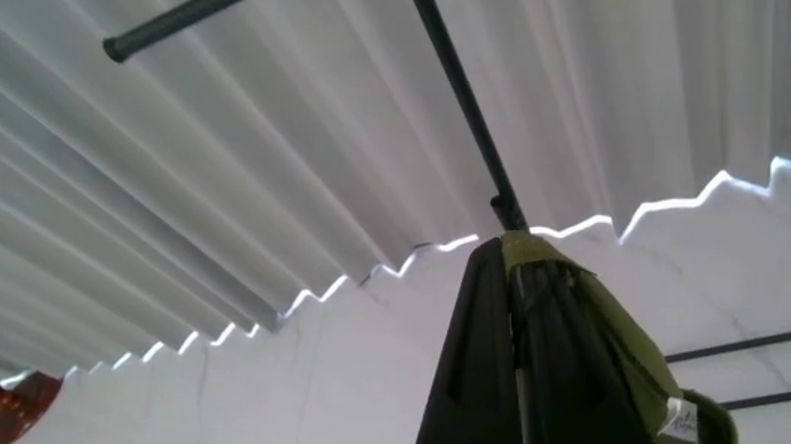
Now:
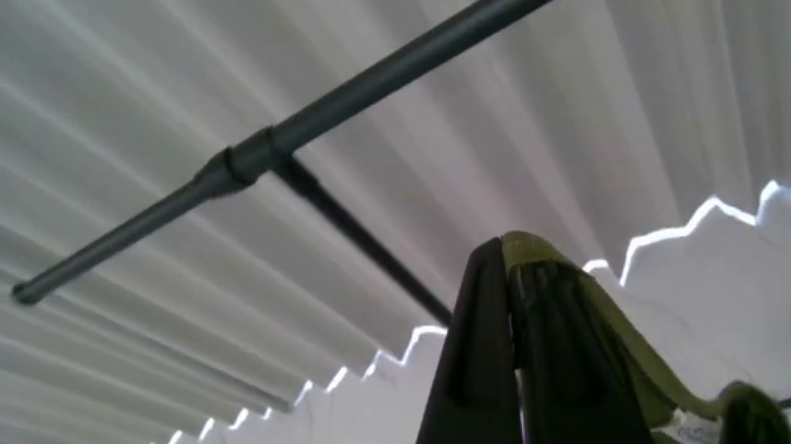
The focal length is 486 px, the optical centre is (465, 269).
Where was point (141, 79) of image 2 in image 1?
out of view
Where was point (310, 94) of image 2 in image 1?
out of view
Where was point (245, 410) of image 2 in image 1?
[232, 324]
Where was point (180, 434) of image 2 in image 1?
[159, 345]
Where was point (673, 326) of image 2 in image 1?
[666, 272]
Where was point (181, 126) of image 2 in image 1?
out of view
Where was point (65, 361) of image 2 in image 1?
[62, 238]
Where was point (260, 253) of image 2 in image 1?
[282, 147]
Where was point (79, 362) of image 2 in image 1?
[77, 242]
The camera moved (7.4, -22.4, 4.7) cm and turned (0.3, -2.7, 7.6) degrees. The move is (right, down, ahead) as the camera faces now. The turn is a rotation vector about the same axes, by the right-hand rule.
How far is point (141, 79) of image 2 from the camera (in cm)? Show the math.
Same point in image 1: out of view, so can't triangulate
Depth by eye ≈ 92.3 cm
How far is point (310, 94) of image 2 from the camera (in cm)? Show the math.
Same point in image 1: out of view, so can't triangulate
Depth by eye ≈ 100.6 cm
